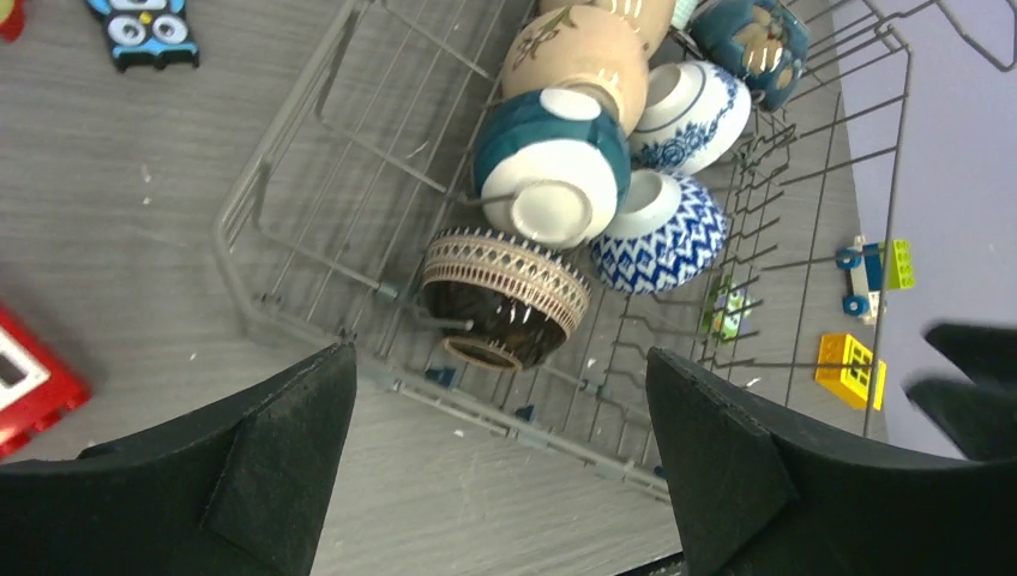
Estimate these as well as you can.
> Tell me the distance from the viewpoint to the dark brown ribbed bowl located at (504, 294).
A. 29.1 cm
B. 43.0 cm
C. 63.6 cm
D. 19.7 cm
A
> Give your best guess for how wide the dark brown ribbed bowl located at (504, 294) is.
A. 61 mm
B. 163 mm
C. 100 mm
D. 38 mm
C
